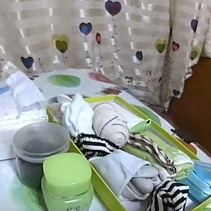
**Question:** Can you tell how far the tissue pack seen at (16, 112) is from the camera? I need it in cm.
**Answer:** About 27.9 cm.

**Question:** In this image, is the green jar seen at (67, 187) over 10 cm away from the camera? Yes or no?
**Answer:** yes

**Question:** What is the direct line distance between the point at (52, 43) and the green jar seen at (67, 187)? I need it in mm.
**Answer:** Roughly 653 mm in a straight line.

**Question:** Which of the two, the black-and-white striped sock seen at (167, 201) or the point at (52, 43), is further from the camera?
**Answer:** The point at (52, 43).

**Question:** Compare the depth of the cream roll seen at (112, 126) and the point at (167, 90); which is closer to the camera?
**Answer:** Going with the cream roll seen at (112, 126).

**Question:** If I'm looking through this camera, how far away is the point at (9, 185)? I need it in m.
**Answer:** The camera is 0.247 m from the point at (9, 185).

